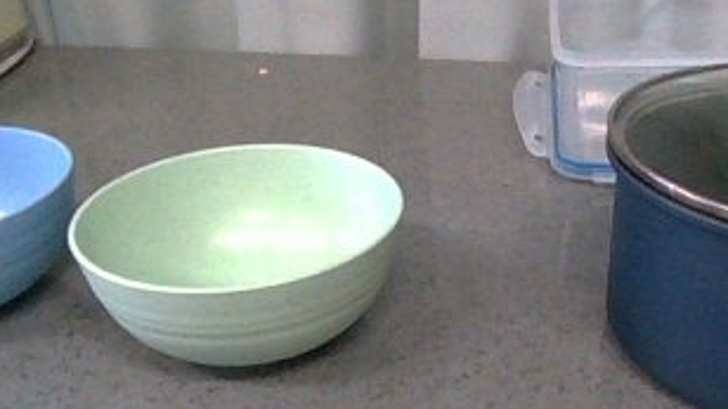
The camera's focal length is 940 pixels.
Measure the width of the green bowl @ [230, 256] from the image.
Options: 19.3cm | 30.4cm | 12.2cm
12.2cm
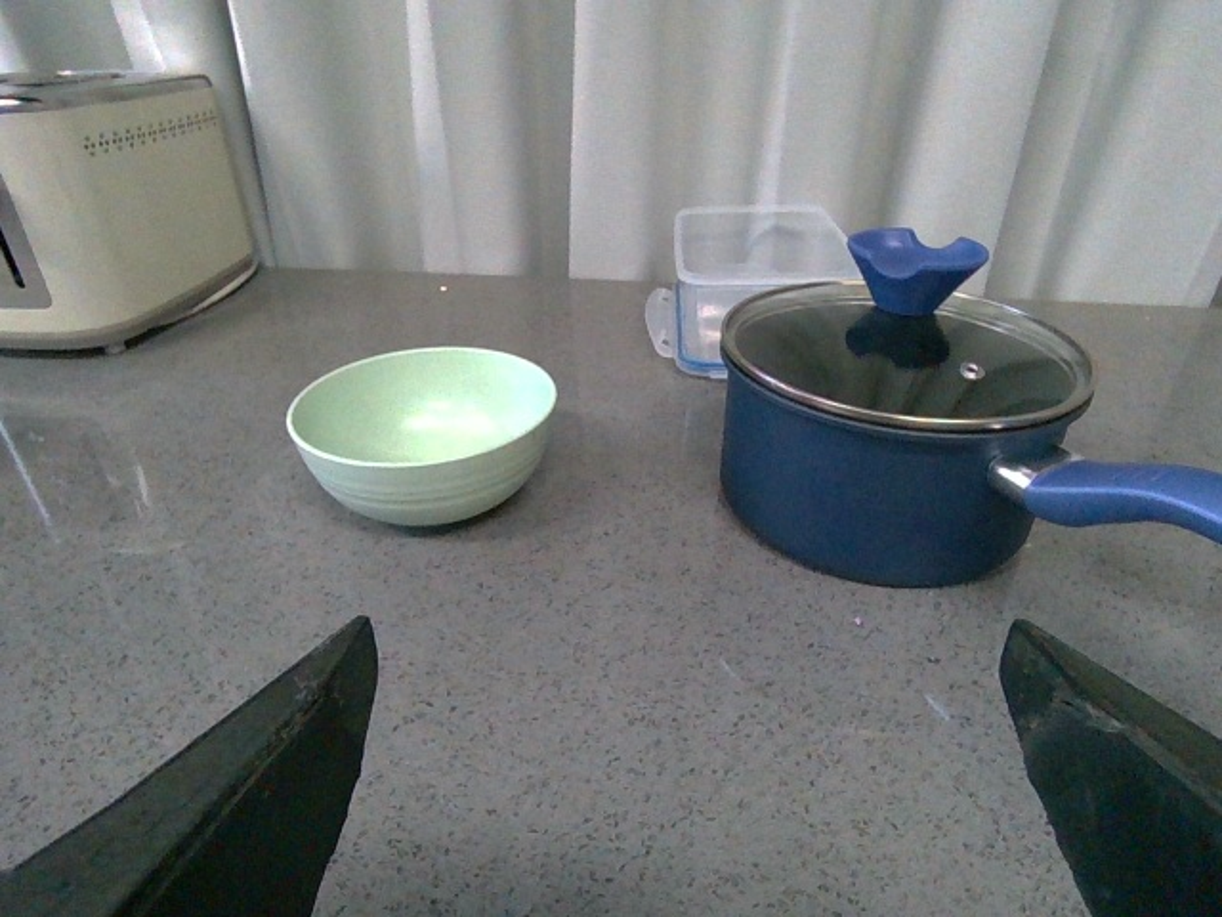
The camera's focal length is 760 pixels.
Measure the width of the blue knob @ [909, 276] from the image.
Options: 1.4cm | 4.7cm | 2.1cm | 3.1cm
4.7cm
